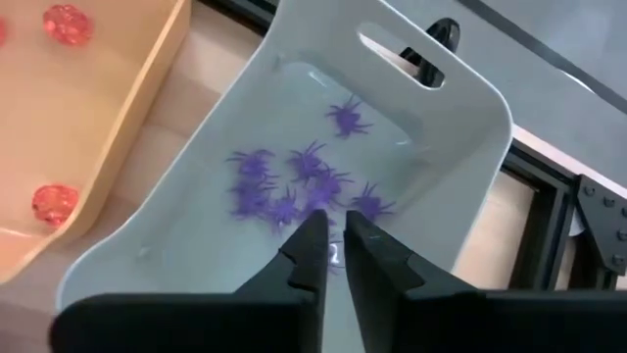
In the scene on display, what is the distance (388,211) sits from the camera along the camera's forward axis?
224 mm

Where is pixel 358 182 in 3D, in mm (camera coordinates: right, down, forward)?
(33, 6, 224)

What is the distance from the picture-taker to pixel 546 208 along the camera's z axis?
25.3cm

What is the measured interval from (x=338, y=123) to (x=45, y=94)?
0.597 ft

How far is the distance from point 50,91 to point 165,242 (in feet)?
0.37

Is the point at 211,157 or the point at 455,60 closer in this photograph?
the point at 455,60

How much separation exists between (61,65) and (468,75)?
236 mm

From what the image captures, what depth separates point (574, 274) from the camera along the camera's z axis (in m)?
0.25

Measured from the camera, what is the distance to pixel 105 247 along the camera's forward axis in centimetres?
12.8

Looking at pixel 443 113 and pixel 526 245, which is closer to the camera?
pixel 443 113

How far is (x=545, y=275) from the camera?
241mm

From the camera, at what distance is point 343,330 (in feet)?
0.67

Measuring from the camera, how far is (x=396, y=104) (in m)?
0.22

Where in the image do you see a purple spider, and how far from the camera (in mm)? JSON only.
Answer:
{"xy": [345, 117], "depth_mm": 229}

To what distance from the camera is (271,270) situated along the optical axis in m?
0.07

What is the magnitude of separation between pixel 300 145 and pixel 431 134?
0.09m

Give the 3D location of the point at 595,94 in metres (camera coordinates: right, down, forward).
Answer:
(1.332, -0.376, 1.477)
